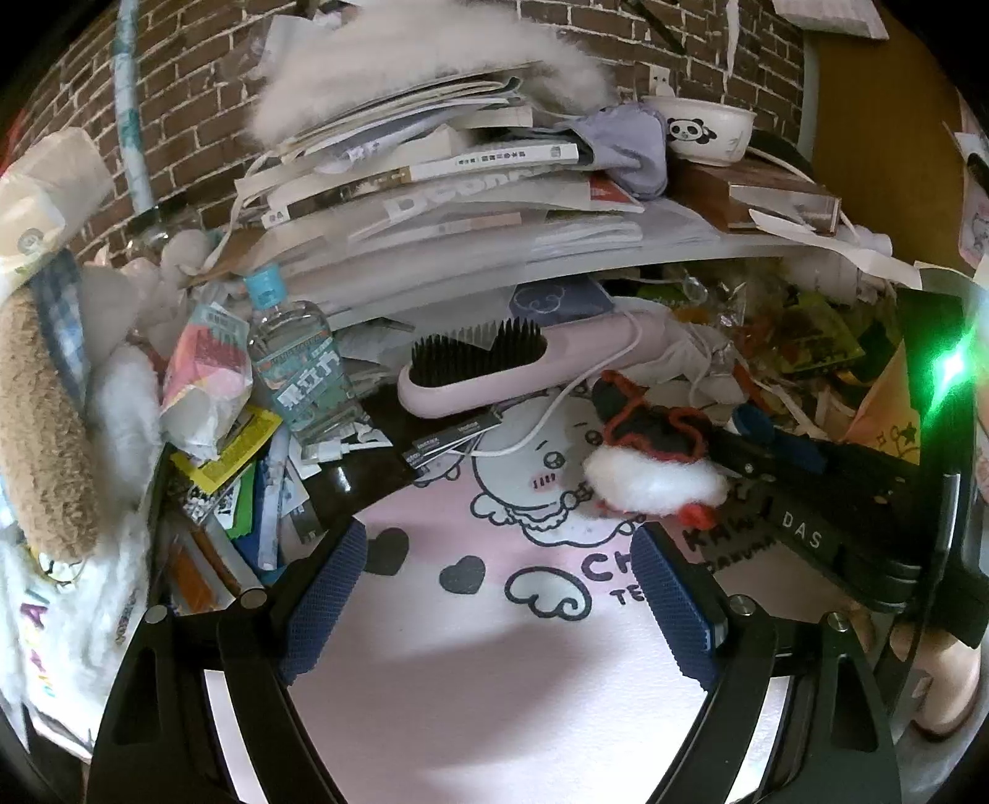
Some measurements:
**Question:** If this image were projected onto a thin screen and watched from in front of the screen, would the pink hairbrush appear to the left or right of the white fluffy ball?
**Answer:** Left

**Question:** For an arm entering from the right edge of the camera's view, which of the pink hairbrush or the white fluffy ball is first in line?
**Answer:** The white fluffy ball

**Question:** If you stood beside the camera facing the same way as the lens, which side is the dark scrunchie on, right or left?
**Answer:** Right

